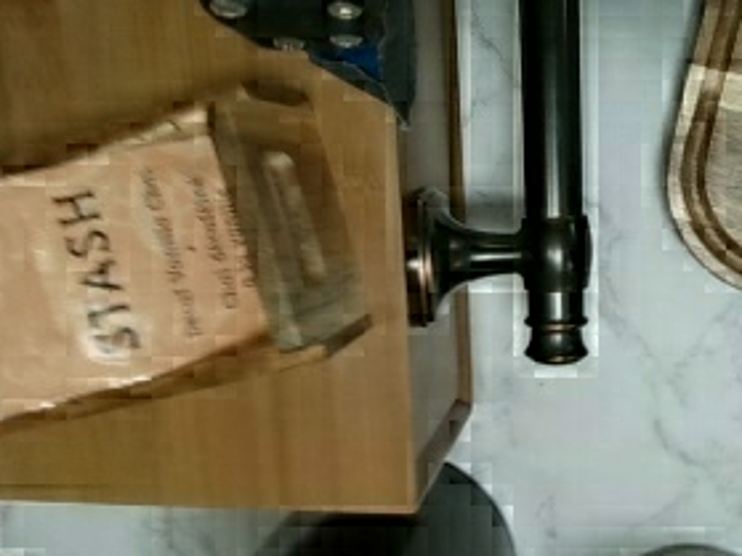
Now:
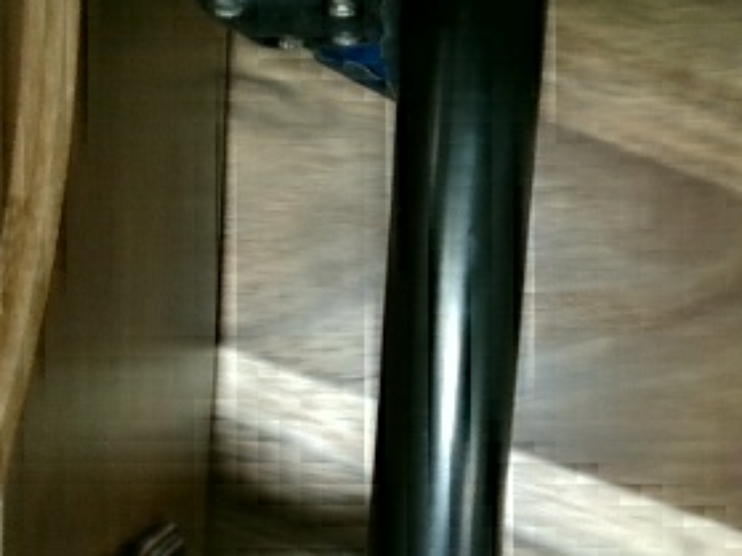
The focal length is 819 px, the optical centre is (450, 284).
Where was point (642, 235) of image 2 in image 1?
out of view
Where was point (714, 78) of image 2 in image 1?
out of view
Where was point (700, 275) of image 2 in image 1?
out of view
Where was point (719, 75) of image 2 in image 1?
out of view
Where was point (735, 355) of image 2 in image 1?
out of view
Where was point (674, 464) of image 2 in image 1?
out of view
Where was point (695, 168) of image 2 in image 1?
out of view
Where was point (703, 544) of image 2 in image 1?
out of view
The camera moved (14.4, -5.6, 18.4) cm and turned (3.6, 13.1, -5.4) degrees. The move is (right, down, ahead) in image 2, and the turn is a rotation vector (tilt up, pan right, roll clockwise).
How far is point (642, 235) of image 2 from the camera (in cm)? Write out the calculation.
In image 1: out of view, so can't triangulate
Estimated depth ~ 19.1 cm
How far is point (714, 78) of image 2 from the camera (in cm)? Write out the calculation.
In image 1: out of view, so can't triangulate
Estimated depth ~ 18.8 cm
